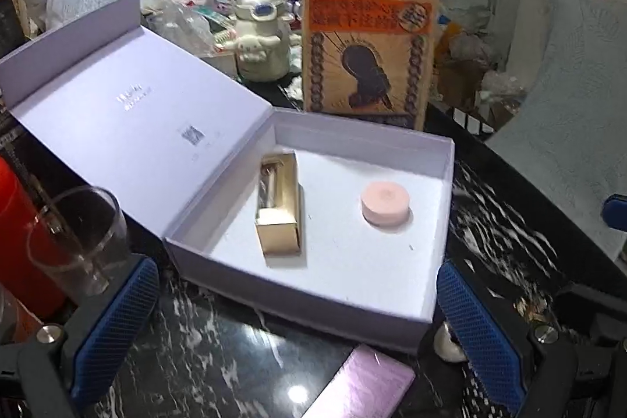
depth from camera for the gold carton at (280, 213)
Approximately 0.313m.
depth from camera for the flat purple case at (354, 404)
Approximately 0.205m.
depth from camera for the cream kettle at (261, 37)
Approximately 0.540m.
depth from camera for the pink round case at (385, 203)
Approximately 0.347m.
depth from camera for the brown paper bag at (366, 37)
Approximately 0.375m.
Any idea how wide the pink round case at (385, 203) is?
Approximately 0.050m.
